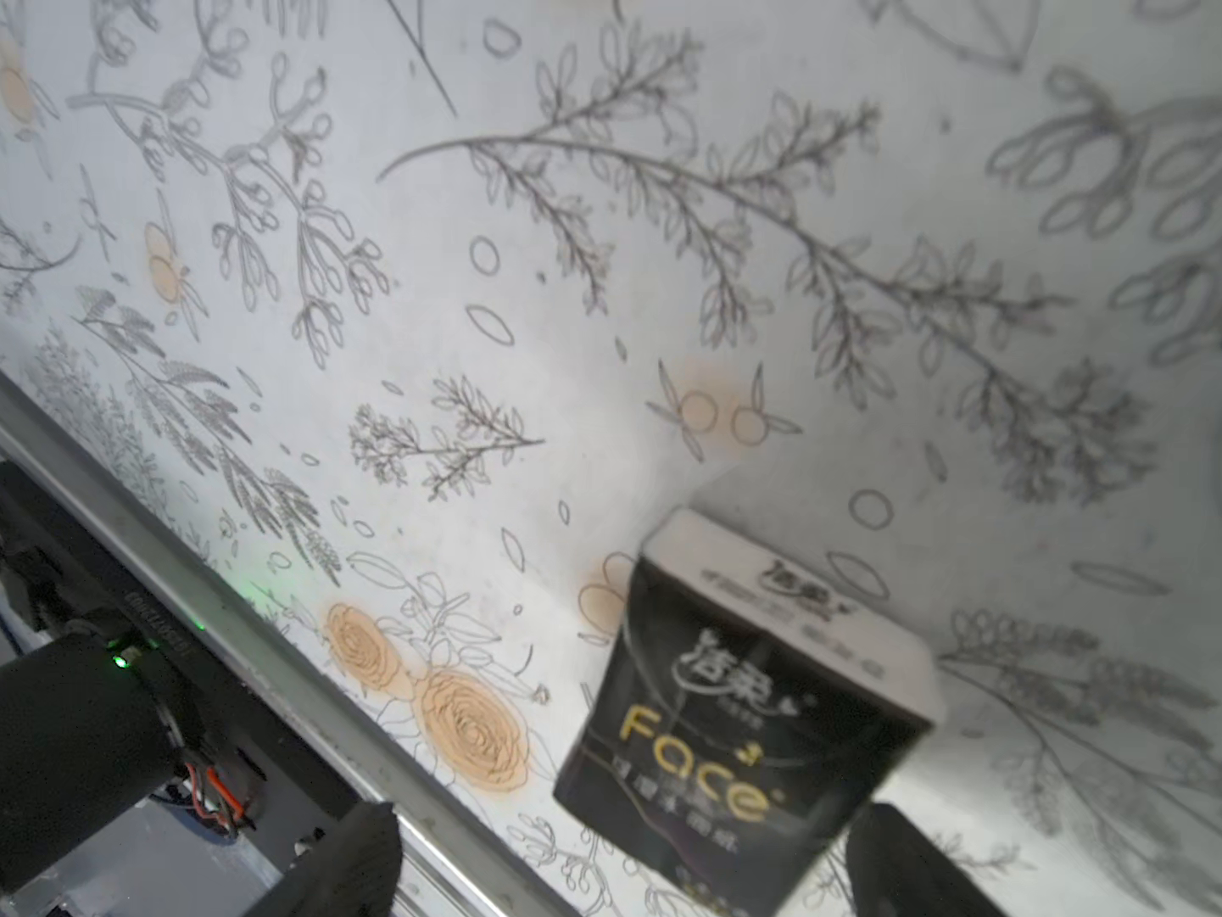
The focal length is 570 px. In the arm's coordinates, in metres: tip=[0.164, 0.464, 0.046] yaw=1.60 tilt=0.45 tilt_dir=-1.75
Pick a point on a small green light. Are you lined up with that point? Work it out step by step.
Small green light: at (122, 660)
Going straight down, the gripper lands at: (646, 795)
Gap right in the image ≈ -0.202 m
Gap up in the image ≈ -0.039 m, ignoring height (the point only appears above the landing spot because of the viewpoint)
Image right, in the arm's axes = (cos(yaw), sin(yaw)) = (cos(1.60), sin(1.60)) = (-0.029, 1.000)
Image up, in the arm's axes = (-sin(yaw), cos(yaw)) = (-1.000, -0.029)
Move = gap right · image right + gap up · image up = -0.202 · (-0.029, 1.000) + (-0.039) · (-1.000, -0.029) = (0.045, -0.201) m
New position = tip + move = (0.164, 0.464) + (0.045, -0.201) = (0.209, 0.263) m
Length of the move = √(0.045² + (-0.201)²) = 0.206 m
Lined up (within 0.02 m)? 0.206 ≥ 0.02, so no
